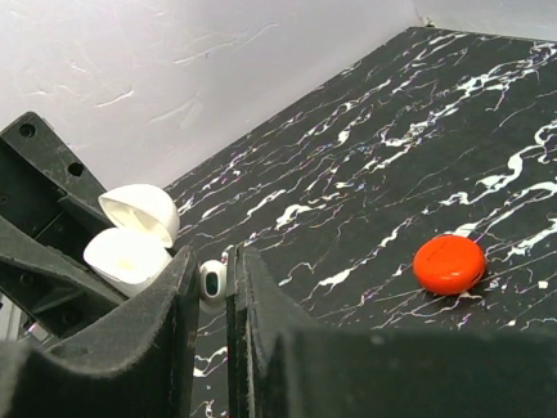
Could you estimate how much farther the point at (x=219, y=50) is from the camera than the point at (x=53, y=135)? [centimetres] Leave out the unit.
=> 48.5
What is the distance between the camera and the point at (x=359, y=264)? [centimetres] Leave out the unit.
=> 43.8
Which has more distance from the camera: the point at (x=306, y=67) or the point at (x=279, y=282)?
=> point at (x=306, y=67)
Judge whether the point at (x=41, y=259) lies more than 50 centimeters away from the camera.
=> no
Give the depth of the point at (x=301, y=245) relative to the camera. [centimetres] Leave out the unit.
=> 49.5
